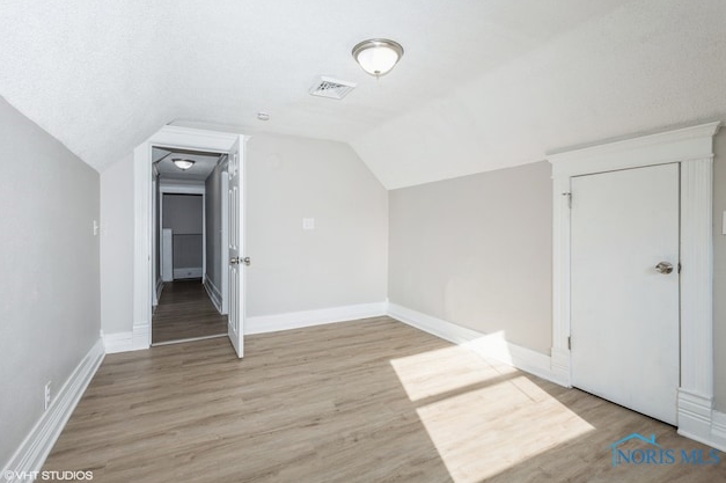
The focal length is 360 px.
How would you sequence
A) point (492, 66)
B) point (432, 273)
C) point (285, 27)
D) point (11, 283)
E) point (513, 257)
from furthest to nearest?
point (432, 273) → point (513, 257) → point (492, 66) → point (285, 27) → point (11, 283)

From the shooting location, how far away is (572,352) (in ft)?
9.28

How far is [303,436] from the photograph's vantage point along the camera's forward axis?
218cm

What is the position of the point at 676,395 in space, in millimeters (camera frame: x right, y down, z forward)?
(1947, 956, 2236)

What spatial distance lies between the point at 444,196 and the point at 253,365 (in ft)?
8.79

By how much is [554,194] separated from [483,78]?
42.8 inches

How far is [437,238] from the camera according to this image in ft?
14.0

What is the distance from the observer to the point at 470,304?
12.4ft

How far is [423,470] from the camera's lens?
1.87m

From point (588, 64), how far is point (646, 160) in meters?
0.77

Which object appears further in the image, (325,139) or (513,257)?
(325,139)

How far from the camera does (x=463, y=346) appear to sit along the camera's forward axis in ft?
12.4

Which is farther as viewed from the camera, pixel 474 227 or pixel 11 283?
pixel 474 227

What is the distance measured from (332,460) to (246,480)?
446mm

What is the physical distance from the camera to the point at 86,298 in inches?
116

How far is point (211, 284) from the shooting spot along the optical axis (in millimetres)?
6685

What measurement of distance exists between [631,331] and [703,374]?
1.40 feet

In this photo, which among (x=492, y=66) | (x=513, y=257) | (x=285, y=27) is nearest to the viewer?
(x=285, y=27)

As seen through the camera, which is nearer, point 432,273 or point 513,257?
point 513,257

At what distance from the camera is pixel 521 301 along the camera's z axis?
10.6ft

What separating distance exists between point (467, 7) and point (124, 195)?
136 inches

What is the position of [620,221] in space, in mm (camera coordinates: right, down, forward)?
(1807, -138, 2538)

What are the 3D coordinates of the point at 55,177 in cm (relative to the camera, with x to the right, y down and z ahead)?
(-184, -38, 217)
